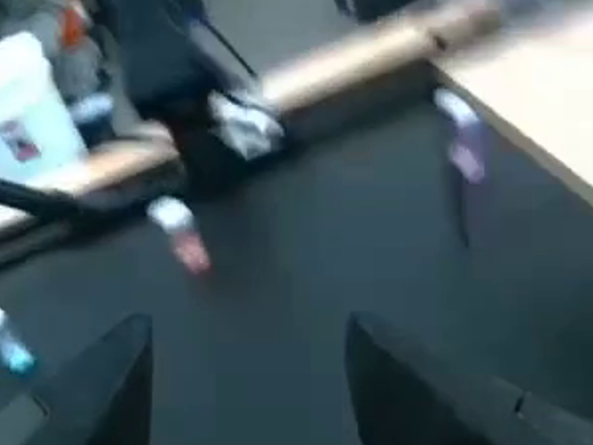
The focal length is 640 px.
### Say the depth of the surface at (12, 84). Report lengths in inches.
around 82.0 inches

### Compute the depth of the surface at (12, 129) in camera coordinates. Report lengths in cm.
around 220.1 centimeters

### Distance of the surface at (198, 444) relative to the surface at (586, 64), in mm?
around 321 millimeters

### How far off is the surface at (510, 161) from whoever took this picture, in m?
around 0.558 meters

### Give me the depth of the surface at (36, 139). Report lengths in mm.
around 2258 millimeters

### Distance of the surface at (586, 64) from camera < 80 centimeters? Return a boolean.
true

